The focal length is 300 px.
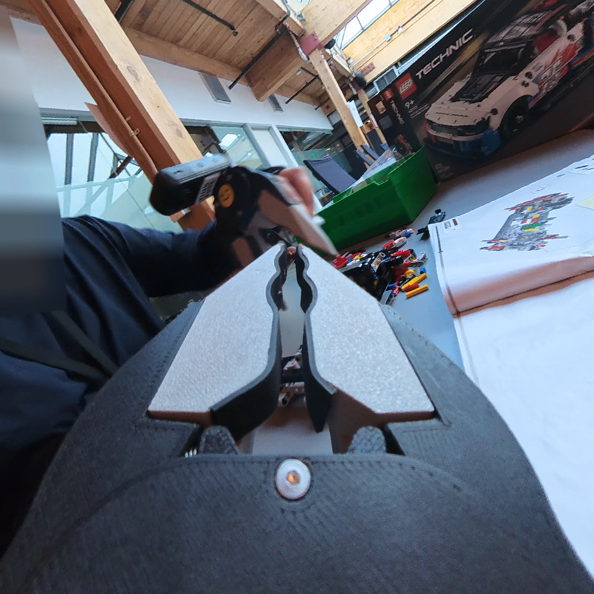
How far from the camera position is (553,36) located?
0.44m

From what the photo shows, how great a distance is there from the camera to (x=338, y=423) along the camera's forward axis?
0.07m

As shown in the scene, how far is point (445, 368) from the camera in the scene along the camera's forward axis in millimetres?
77

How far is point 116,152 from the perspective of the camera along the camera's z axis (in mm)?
3245

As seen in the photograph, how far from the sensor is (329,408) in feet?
0.24

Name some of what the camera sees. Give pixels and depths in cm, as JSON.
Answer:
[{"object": "car box", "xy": [534, 76], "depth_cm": 48.1}, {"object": "green bin", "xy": [381, 201], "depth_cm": 55.3}]

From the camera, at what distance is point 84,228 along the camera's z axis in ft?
1.39

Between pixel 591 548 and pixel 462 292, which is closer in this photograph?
pixel 591 548

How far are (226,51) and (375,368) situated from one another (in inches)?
223.81

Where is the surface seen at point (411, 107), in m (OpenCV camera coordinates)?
(0.258, -0.434, 0.642)

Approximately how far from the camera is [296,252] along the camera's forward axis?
0.13 m

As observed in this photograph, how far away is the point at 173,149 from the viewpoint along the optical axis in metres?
1.04

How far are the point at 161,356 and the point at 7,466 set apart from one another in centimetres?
31.3

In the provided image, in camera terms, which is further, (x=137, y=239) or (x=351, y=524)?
(x=137, y=239)

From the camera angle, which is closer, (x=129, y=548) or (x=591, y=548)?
(x=129, y=548)

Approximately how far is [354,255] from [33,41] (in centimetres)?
337.2

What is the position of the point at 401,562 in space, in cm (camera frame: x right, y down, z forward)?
(1.4, 3.6, 4.5)

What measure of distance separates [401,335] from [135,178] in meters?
4.29
